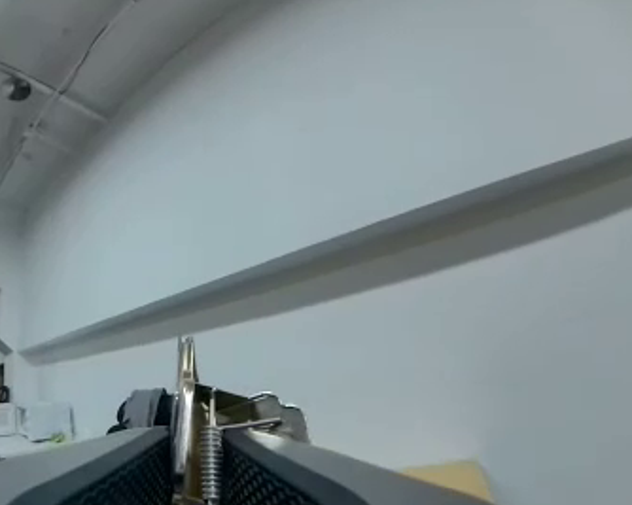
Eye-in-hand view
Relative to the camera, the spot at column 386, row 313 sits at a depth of 101.6 cm.
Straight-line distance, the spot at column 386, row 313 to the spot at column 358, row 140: 59.1 cm.
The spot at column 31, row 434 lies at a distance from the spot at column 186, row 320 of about 140.3 cm.
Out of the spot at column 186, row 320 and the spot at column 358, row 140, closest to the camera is the spot at column 358, row 140.
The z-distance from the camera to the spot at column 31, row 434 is 95.6 cm.
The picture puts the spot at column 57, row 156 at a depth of 191.9 cm.
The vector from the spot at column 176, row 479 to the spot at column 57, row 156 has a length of 310.4 cm.
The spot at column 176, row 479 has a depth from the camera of 7.6 cm.
